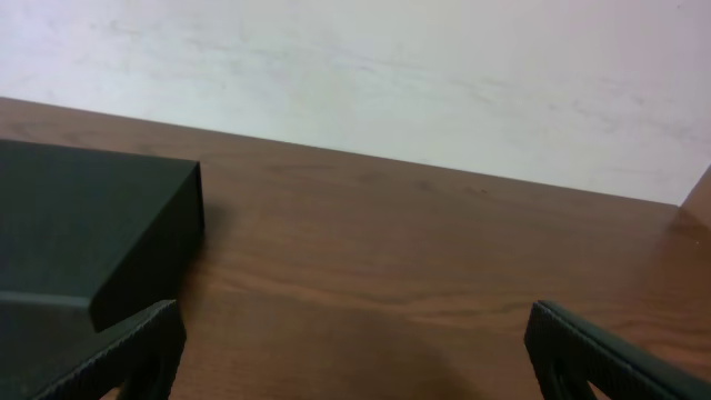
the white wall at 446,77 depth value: 55 cm
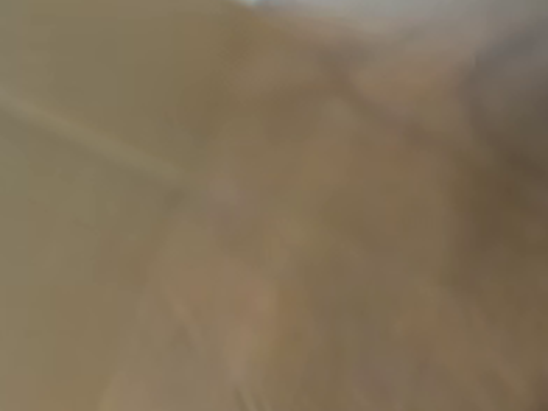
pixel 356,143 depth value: 66 cm
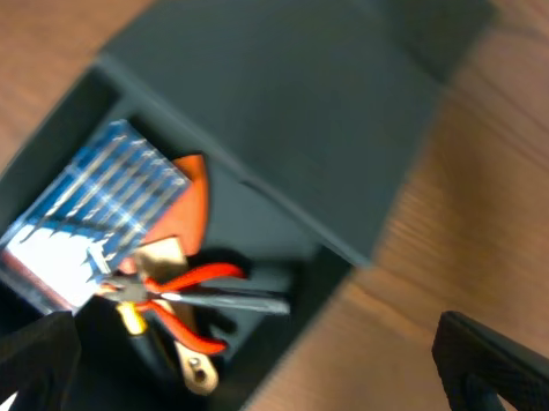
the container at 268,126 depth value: 23 cm
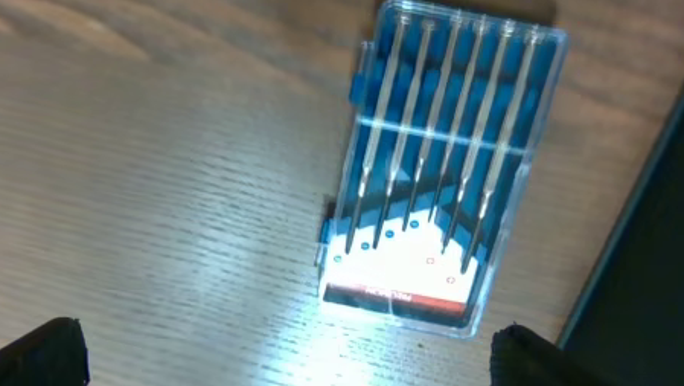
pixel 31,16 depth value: 19 cm
